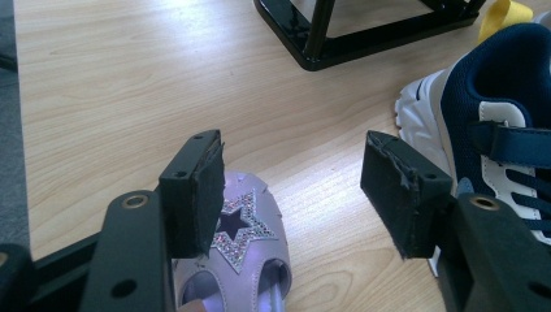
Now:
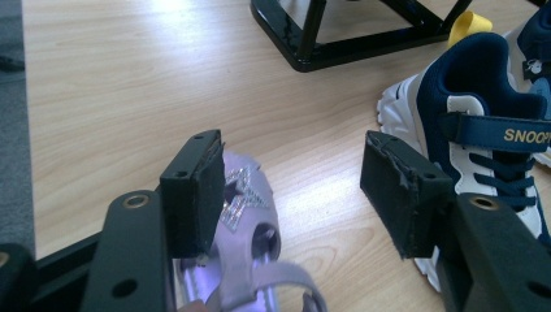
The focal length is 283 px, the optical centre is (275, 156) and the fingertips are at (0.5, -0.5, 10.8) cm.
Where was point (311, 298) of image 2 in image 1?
out of view
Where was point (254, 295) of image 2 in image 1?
out of view
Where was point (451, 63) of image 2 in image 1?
[483, 61]
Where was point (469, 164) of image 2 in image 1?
[506, 182]
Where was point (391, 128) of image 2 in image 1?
[411, 132]
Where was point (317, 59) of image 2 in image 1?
[328, 55]
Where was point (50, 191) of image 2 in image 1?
[46, 218]
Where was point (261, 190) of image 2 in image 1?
[269, 216]
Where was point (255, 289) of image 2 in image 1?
out of view
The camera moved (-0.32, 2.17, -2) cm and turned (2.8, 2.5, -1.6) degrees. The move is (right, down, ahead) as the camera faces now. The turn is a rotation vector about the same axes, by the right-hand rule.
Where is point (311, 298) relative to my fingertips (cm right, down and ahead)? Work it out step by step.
Same point in image 1: out of view, so can't triangulate
Depth ≈ 15.7 cm
Right of the camera = (x - centre x) * depth / focal length = (311 - 275) * 15.7 / 283 = 2.0 cm
Down from the camera = (y - centre y) * depth / focal length = (298 - 156) * 15.7 / 283 = 7.9 cm
From the fingertips = (right, down, depth) - fingertips = (2.0, 7.9, 15.7) - (0.5, -0.5, 10.8) = (1.5, 8.4, 4.9) cm
Between the fingers? no
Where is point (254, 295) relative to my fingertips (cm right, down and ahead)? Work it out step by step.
Same point in image 1: out of view, so can't triangulate
Depth ≈ 12.1 cm
Right of the camera = (x - centre x) * depth / focal length = (254 - 275) * 12.1 / 283 = -0.9 cm
Down from the camera = (y - centre y) * depth / focal length = (295 - 156) * 12.1 / 283 = 5.9 cm
From the fingertips = (right, down, depth) - fingertips = (-0.9, 5.9, 12.1) - (0.5, -0.5, 10.8) = (-1.4, 6.4, 1.3) cm
Between the fingers? no
